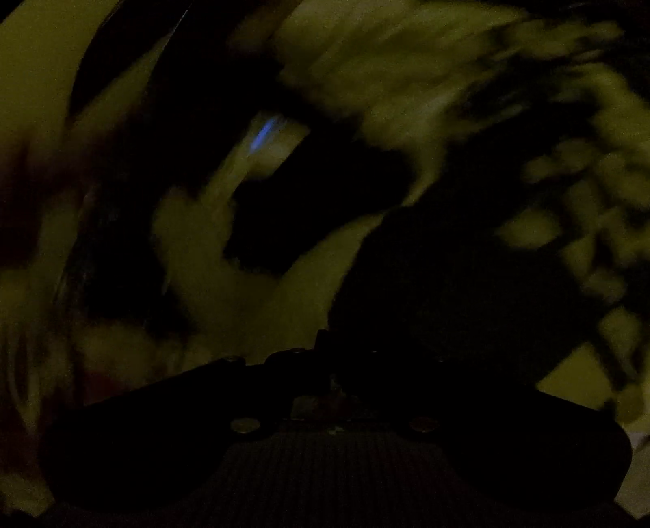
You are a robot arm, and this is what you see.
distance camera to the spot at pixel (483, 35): 31.7 cm
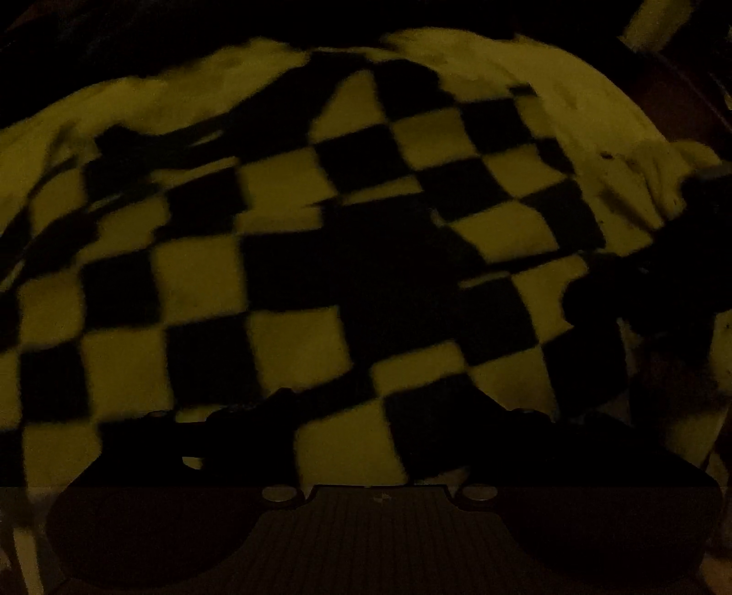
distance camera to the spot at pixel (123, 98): 18.9 cm
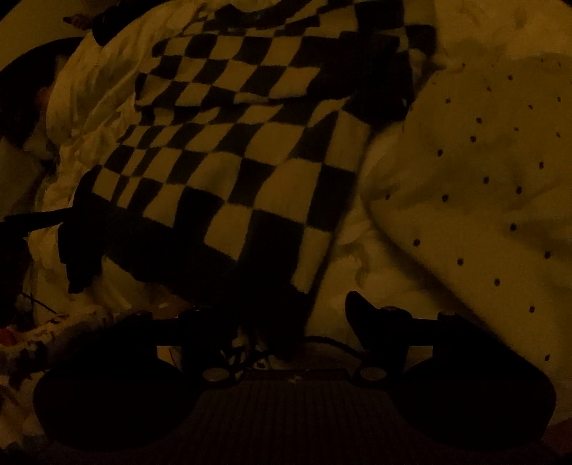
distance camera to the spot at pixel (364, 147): 20.5 cm
